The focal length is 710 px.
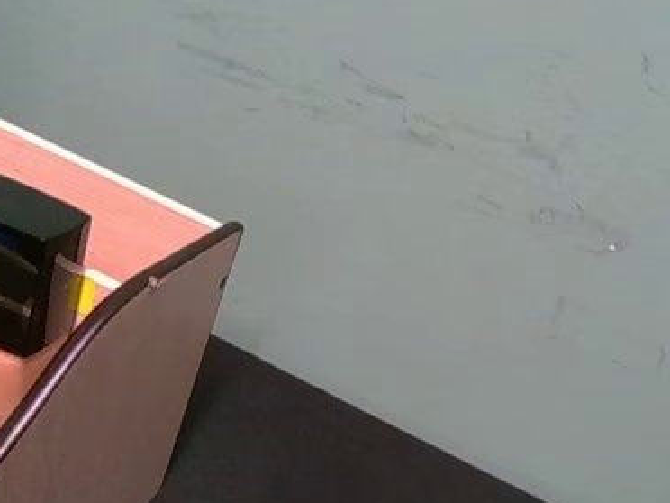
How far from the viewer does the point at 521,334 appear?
411 millimetres

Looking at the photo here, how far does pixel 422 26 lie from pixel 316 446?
0.765 feet

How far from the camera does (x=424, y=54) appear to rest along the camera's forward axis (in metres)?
0.387

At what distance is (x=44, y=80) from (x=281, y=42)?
0.164m

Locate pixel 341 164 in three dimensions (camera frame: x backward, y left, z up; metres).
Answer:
(-0.417, -0.004, 0.049)

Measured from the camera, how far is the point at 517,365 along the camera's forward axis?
416mm

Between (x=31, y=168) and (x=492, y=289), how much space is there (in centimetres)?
25.1

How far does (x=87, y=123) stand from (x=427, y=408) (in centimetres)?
28.2

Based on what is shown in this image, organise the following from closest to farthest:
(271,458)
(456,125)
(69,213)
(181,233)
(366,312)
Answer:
1. (69,213)
2. (181,233)
3. (271,458)
4. (456,125)
5. (366,312)

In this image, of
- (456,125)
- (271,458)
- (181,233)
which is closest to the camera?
(181,233)

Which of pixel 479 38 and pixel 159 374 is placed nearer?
pixel 159 374

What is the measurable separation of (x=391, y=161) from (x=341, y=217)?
1.79 inches

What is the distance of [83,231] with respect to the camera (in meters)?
0.214

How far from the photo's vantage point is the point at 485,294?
41.1cm

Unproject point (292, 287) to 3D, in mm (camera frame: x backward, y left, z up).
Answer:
(-448, 26, -23)

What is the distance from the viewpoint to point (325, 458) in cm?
37.9

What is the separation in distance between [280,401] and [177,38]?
221mm

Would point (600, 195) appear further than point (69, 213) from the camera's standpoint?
Yes

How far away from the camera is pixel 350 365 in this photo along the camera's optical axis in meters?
0.450

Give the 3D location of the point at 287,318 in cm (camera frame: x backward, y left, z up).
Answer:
(-45.4, 3.0, -4.3)

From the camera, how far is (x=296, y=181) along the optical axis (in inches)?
16.84

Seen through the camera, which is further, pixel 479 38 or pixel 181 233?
pixel 479 38

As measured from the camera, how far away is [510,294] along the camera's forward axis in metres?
0.407
